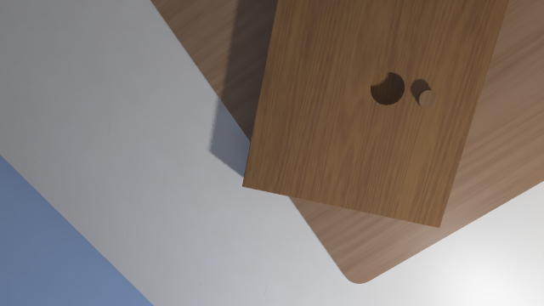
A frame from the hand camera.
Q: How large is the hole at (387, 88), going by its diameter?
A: 0.029 m
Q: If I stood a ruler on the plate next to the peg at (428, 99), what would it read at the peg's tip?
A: 0.007 m
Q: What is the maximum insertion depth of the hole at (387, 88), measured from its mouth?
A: 0.012 m
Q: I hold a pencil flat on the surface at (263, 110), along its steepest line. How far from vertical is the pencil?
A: 90°
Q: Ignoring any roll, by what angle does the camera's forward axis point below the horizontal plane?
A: 78°
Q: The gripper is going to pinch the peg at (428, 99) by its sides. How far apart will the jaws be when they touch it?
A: 0.015 m
